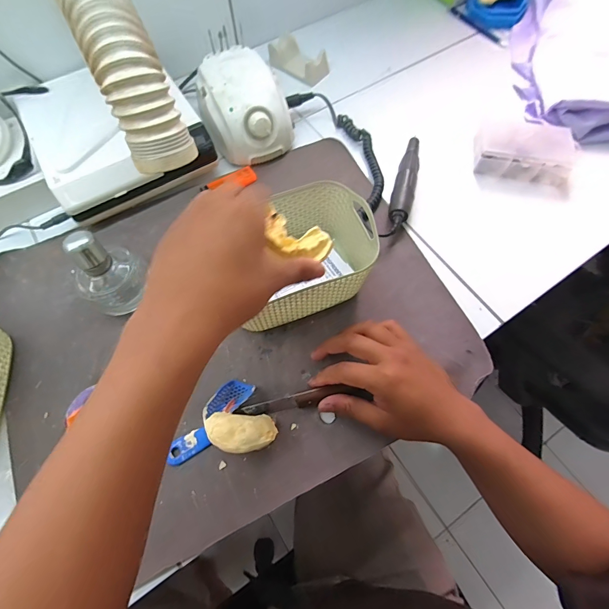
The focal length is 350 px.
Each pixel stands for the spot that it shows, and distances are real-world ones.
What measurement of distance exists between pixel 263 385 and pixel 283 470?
84 mm

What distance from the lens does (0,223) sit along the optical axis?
1.458ft

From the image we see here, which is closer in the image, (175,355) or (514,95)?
(175,355)

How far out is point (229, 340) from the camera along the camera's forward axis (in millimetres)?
382

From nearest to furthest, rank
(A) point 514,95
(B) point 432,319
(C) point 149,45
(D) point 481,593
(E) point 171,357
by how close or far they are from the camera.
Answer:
(E) point 171,357, (C) point 149,45, (B) point 432,319, (A) point 514,95, (D) point 481,593

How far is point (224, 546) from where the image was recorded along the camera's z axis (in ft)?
3.180

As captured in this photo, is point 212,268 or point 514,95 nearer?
point 212,268

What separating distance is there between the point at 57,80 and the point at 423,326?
1.858ft

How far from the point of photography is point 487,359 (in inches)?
14.42

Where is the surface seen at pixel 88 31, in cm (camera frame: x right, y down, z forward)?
(-17.8, -22.4, 28.3)

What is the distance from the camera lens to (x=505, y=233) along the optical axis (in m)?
0.519

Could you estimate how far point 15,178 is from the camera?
0.417 m

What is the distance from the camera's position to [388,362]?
1.032ft

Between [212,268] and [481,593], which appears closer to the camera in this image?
[212,268]

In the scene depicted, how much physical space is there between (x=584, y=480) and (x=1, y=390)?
69.05 inches

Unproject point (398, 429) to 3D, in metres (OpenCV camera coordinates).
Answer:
(0.087, 0.116, 0.319)

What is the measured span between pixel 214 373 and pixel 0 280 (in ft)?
0.941

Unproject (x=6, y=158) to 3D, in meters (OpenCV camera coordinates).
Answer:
(-0.365, -0.179, 0.423)

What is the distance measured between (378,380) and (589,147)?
497mm

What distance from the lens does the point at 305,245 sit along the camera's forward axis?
290 mm

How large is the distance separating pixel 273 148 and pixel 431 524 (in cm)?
107.1

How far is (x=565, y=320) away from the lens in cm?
81.6

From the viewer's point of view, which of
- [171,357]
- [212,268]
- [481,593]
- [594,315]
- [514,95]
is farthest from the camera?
[481,593]
